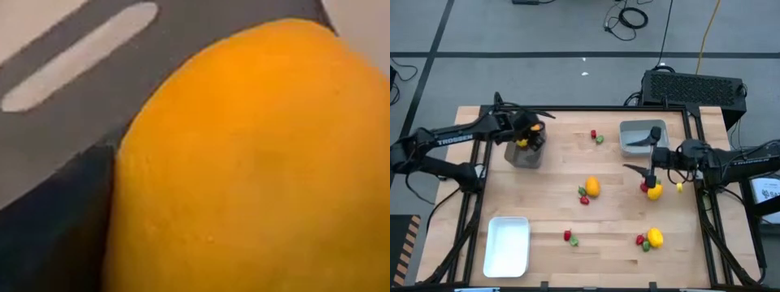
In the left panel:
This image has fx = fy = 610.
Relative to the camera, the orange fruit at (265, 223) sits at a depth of 8.0 centimetres.
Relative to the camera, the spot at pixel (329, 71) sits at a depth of 8.9 centimetres.
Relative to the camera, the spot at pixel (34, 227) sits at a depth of 7.6 centimetres.
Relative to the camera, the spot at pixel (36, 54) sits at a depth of 17.3 centimetres.
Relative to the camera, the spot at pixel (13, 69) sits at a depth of 17.5 centimetres.
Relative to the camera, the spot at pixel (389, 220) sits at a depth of 8.2 centimetres.
